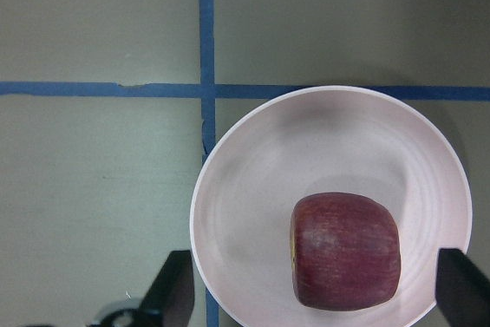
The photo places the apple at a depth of 22.9 cm.
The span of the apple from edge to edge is 6.3 cm.
